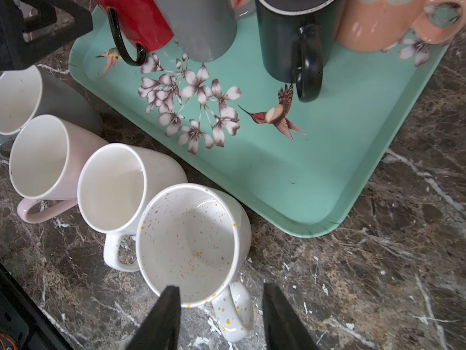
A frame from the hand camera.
> Which word wrongly describes where the pink mug near 40,157 is relative to the white mug near 112,186, left or right?
right
> To grab the white mug near 112,186 from the side while staying clear of the speckled mug near 189,244, approach from its right or left side, camera's view?
left
> Suppose a light puff of air blows the speckled mug near 189,244 slightly toward the camera's right. Do the speckled mug near 189,244 and the pink mug near 40,157 end up further apart or closer together?
further apart
